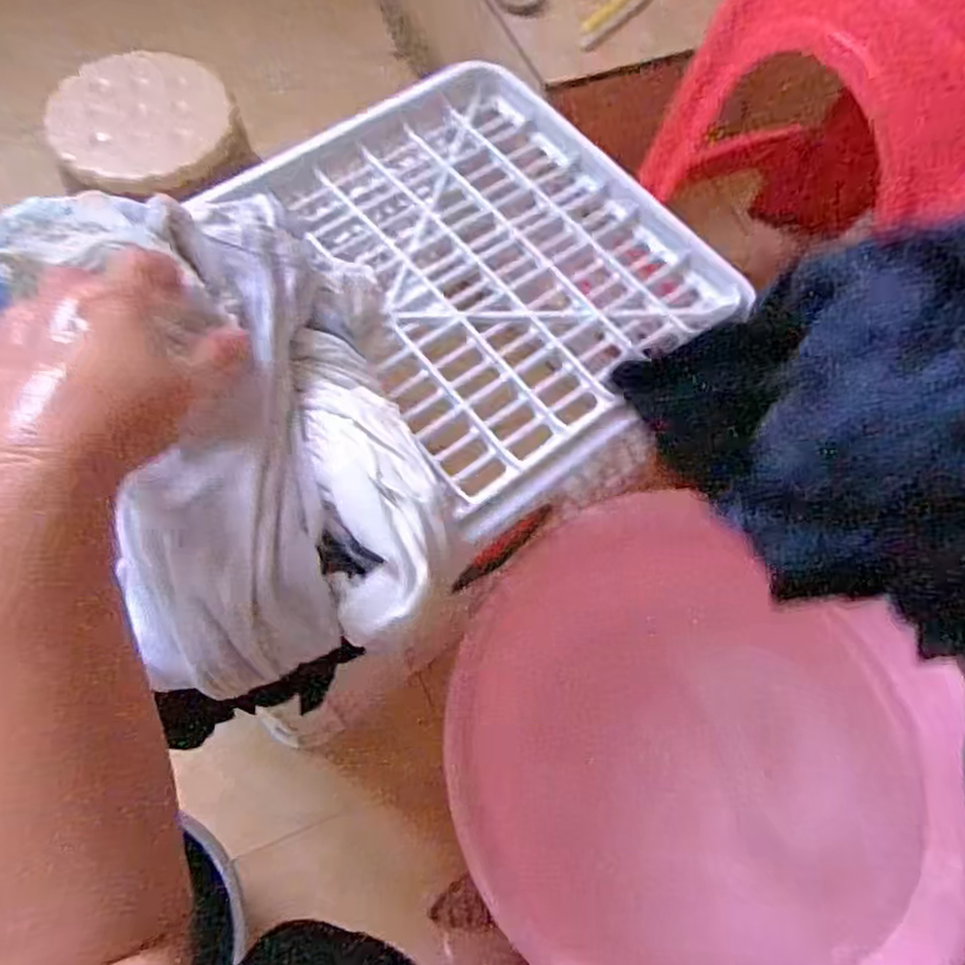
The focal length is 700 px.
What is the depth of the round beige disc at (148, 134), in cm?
70.6
